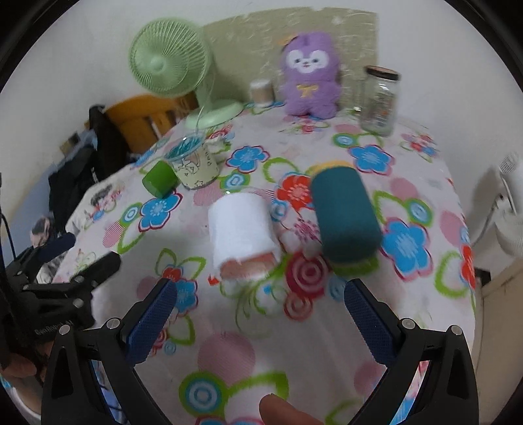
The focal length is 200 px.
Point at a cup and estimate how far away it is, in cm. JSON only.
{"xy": [241, 229], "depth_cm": 17.4}
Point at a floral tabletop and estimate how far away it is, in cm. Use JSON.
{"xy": [229, 356], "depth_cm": 16.2}
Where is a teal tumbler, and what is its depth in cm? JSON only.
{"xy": [345, 214], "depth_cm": 17.7}
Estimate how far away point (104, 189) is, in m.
0.55
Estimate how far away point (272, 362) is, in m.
0.15
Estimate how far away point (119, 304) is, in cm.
21.0
